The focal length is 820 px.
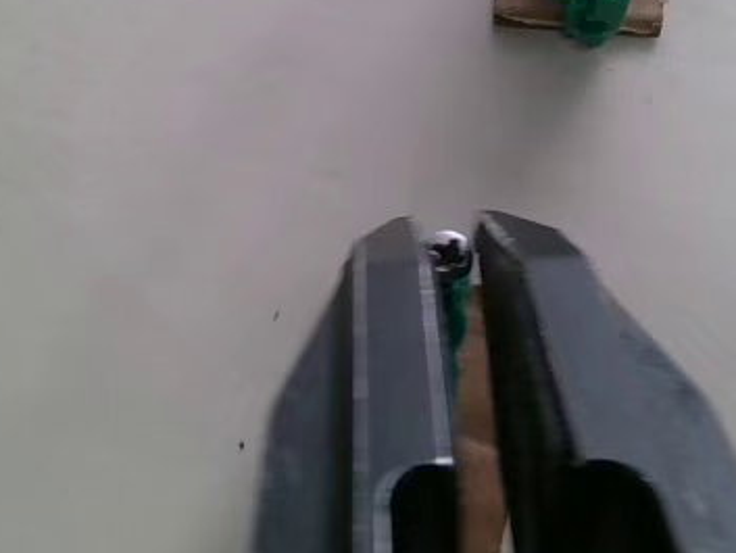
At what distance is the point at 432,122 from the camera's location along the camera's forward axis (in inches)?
5.10

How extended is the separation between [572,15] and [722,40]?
2.6 centimetres

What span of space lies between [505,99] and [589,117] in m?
0.013

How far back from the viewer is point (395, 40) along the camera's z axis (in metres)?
0.134

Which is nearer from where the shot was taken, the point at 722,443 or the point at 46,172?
the point at 722,443

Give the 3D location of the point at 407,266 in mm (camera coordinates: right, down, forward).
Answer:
(4, -1, 84)

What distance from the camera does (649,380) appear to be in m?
0.070

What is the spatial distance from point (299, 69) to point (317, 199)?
2.4 cm

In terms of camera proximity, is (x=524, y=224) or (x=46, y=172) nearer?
(x=524, y=224)

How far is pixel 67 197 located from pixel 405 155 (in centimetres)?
5.5

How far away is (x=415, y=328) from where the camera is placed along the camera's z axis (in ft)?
0.248

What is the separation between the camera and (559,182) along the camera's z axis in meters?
0.126

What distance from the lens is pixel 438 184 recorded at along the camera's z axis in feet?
0.415

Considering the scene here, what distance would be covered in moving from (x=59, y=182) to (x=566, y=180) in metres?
0.081

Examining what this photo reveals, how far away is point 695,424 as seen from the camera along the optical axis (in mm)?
68

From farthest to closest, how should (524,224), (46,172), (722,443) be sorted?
(46,172), (524,224), (722,443)

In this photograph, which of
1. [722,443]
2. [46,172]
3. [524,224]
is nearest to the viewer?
[722,443]

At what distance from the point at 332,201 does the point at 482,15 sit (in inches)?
1.63

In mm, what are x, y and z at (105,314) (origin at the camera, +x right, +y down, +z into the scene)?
(-40, 6, 123)

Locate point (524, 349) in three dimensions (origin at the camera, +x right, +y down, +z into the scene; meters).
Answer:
(0.014, 0.006, 0.074)

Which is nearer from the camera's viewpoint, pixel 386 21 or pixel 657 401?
pixel 657 401

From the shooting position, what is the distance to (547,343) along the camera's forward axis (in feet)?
0.235

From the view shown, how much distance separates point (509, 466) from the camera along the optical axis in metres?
0.078
